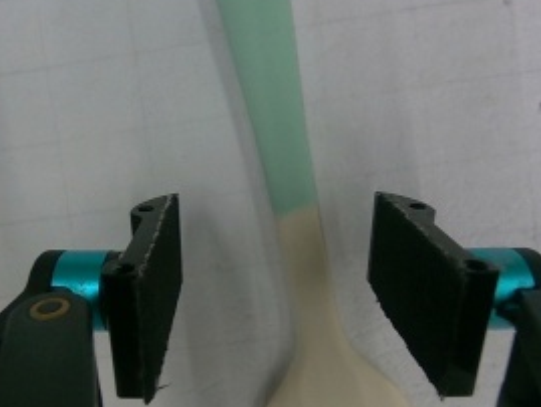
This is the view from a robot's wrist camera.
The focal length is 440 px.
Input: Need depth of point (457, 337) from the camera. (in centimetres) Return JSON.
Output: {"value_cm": 6.8}
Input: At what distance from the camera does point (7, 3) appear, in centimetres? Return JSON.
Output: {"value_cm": 10.8}
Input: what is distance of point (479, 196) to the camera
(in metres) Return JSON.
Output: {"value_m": 0.116}
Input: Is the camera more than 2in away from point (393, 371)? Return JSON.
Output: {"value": true}
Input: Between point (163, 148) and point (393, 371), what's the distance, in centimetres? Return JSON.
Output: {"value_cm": 8.4}
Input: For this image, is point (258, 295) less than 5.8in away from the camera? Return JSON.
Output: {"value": true}
